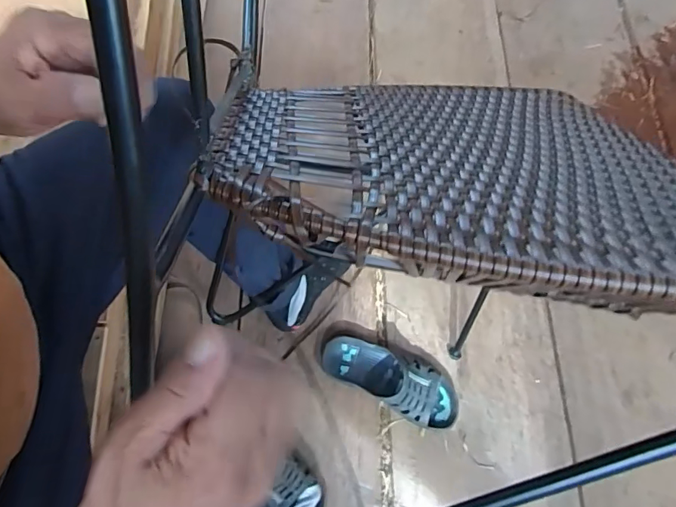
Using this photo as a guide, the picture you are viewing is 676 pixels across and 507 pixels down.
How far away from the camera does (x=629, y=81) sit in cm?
112.5

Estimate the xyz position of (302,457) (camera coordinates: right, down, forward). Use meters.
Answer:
(-0.060, 0.335, 0.758)

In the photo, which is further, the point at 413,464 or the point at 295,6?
the point at 295,6

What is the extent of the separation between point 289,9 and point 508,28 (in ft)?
1.79

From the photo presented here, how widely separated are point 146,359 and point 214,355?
0.07 meters

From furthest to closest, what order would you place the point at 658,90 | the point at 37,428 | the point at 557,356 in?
the point at 658,90
the point at 557,356
the point at 37,428

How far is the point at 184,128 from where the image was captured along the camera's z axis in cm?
52.1

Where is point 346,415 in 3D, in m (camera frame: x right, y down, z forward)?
(0.014, 0.286, 0.818)

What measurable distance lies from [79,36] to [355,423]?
72.9cm

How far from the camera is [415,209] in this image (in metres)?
0.29

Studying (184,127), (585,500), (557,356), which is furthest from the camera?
(557,356)

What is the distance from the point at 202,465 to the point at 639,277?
0.783 feet

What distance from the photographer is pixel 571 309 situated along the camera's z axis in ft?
2.94

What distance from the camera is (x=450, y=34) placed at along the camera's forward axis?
116.5 cm

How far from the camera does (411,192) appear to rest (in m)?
0.31

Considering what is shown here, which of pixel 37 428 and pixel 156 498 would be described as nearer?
pixel 156 498

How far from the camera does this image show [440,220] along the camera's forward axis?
0.29m

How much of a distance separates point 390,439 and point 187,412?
27.36 inches

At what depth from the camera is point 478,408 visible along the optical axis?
822 millimetres

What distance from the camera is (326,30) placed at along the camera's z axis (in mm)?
1141

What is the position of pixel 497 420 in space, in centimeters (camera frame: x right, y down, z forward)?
(27.9, 29.3, 83.2)

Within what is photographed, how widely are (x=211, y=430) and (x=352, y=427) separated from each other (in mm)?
682

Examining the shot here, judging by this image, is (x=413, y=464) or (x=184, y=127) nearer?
(x=184, y=127)
